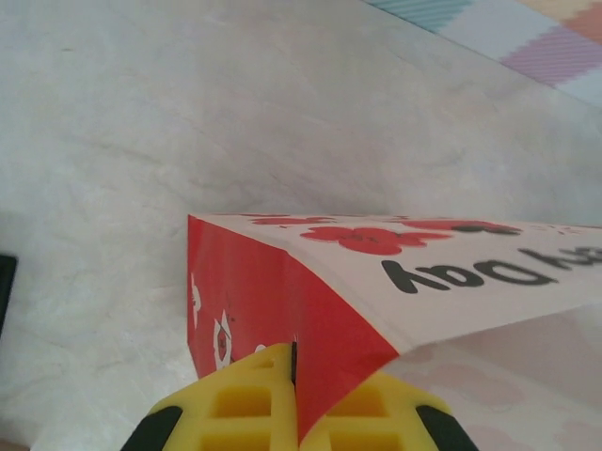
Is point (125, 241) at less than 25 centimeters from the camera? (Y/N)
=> N
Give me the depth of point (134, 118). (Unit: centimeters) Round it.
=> 32 centimeters
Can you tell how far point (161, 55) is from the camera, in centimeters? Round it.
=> 33 centimeters
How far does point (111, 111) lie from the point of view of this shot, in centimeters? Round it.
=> 32 centimeters
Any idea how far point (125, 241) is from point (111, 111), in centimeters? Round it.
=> 11 centimeters
